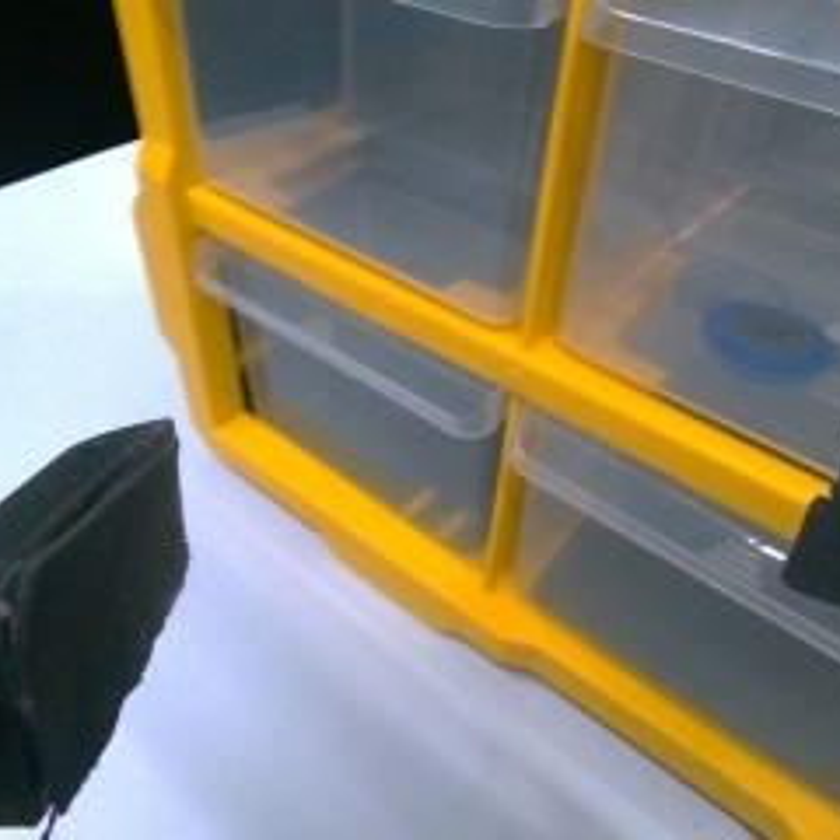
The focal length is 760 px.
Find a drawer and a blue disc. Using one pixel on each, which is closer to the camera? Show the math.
Drawer: pixel (372, 99), depth ≈ 16.9 cm
Blue disc: pixel (764, 341), depth ≈ 13.9 cm
Compare the depths: 13.9 < 16.9
Closer: blue disc
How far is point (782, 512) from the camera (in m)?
0.147
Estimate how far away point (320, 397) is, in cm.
25.0
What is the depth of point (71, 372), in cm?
34.5
